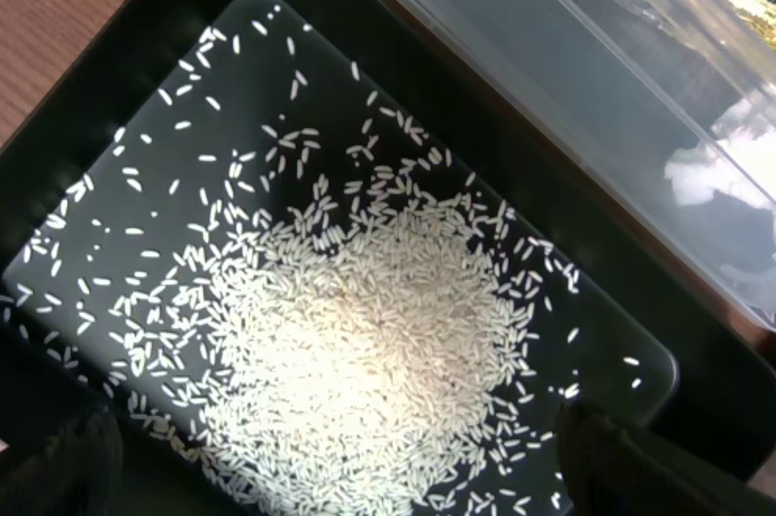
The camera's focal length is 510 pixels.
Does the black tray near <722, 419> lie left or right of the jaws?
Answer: Right
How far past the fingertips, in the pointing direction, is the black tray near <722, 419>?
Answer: 3.1 in
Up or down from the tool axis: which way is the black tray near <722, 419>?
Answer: Down
